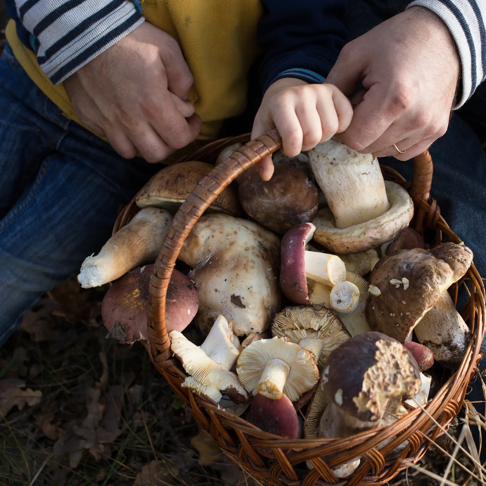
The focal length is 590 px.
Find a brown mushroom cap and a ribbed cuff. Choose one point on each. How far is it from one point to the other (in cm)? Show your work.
Brown mushroom cap: at (413, 286), depth ≈ 43.1 cm
Ribbed cuff: at (299, 76), depth ≈ 47.0 cm
Difference in the image plane ≈ 18.4 cm
Depth difference = 47.0 - 43.1 = 3.9 cm
Total distance = √(difference in the image plane² + depth difference²) = √(18.4² + 3.9²) = 18.8 cm
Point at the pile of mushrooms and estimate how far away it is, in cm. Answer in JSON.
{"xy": [303, 272], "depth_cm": 45.4}
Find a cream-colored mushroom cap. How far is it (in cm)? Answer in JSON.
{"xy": [182, 187], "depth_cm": 48.3}
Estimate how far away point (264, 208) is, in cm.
49.2
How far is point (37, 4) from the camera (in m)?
0.462
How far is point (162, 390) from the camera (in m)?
0.599
